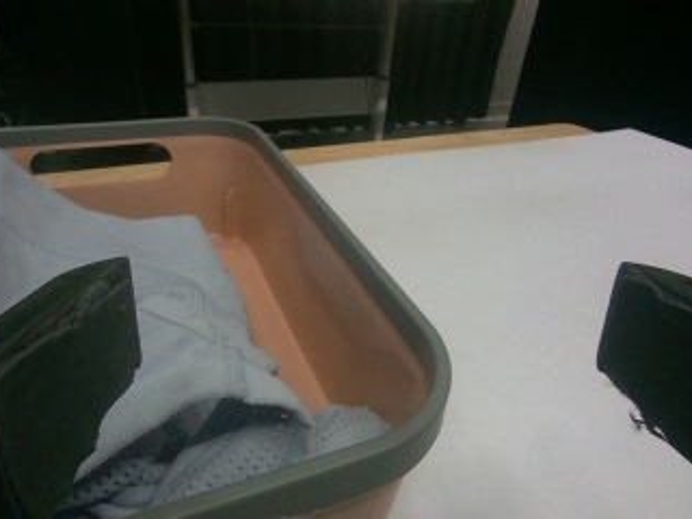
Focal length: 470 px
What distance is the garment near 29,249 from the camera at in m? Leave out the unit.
0.210
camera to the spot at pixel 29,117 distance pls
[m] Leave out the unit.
1.566
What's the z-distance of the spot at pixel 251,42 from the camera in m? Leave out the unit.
1.699
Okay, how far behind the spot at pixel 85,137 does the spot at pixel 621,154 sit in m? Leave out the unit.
0.305
